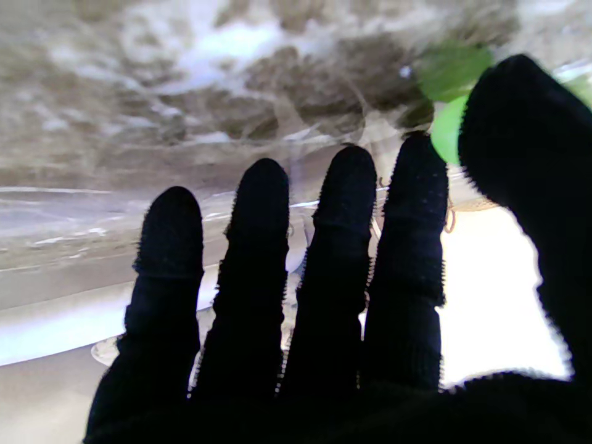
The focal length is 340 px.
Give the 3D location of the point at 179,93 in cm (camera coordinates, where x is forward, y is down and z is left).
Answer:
(6.9, -2.7, 2.4)

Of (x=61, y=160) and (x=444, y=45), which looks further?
(x=61, y=160)

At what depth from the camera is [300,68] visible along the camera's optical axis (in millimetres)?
68

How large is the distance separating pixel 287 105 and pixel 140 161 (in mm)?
50

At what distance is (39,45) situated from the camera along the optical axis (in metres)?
0.050

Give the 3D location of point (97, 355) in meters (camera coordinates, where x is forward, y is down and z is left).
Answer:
(0.321, 0.128, 0.192)

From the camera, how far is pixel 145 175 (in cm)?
11.5

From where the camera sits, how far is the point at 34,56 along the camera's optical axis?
0.051 metres

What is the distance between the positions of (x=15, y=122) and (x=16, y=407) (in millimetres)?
336

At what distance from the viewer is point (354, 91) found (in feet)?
0.267

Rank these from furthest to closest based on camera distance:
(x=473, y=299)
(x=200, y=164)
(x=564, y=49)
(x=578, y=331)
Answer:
1. (x=473, y=299)
2. (x=200, y=164)
3. (x=564, y=49)
4. (x=578, y=331)

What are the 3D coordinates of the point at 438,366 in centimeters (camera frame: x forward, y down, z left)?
(9.7, 4.1, -4.1)

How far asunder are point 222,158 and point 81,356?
311 mm

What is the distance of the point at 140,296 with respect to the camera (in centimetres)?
9.8

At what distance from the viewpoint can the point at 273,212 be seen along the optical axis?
0.096 m

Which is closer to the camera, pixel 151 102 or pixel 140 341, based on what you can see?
pixel 151 102

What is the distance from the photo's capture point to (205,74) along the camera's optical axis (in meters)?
0.064

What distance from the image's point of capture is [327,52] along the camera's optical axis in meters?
0.064

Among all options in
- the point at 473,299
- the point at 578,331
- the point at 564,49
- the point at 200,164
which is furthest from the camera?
the point at 473,299

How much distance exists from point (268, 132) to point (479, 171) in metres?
0.055

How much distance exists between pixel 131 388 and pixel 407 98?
106mm

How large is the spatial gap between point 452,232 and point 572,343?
17.69 inches

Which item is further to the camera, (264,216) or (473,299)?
(473,299)
